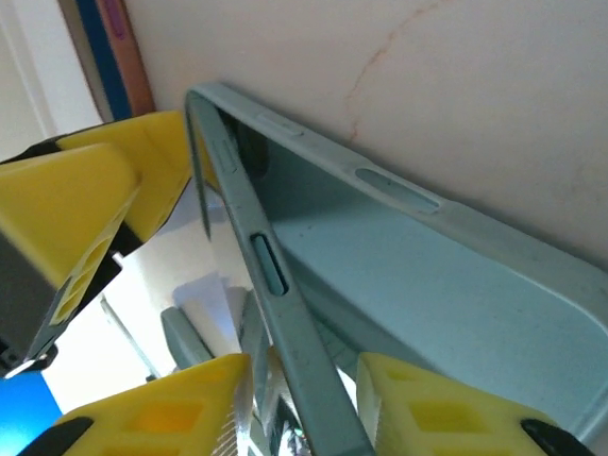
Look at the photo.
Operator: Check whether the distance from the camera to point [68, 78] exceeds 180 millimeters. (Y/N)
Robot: Y
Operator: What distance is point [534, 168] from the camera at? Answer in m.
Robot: Point [534, 168] sits about 0.076 meters away.
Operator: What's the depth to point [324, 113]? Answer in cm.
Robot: That's 11.4 centimeters.
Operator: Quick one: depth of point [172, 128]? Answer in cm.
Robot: It's 16.7 centimeters away.
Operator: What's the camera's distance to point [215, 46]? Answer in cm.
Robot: I'd estimate 14.3 centimeters.
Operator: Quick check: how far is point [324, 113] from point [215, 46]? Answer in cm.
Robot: roughly 5.7 centimeters
